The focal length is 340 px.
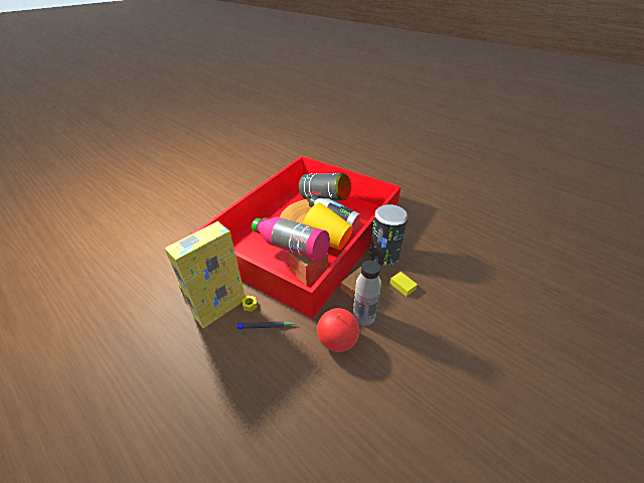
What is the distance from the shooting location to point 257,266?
635 millimetres

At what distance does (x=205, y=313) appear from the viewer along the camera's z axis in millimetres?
603

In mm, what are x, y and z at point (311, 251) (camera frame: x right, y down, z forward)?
(-19, 18, 623)

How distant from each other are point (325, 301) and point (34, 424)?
484mm

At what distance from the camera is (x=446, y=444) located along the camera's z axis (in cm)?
47.8

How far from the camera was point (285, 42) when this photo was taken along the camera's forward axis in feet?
7.608

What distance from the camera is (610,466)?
458 millimetres

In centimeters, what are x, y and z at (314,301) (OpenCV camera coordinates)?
(-1.4, 10.8, 61.1)

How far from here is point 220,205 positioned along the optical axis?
0.903 m

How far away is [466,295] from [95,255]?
809 millimetres

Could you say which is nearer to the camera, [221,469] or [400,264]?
[221,469]

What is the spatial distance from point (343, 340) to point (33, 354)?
0.531 meters

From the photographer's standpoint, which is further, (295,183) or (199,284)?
(295,183)

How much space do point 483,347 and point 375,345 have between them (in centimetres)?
18.8

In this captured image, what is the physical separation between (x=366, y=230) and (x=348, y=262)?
82 mm

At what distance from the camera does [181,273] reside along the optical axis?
0.520m

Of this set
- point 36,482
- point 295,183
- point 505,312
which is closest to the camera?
point 36,482

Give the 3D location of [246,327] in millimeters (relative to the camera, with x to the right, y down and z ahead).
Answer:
(-138, 156, 613)

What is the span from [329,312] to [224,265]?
0.643ft

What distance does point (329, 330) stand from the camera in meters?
0.548

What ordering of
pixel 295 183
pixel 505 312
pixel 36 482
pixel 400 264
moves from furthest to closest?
pixel 295 183, pixel 400 264, pixel 505 312, pixel 36 482

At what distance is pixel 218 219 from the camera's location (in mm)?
749
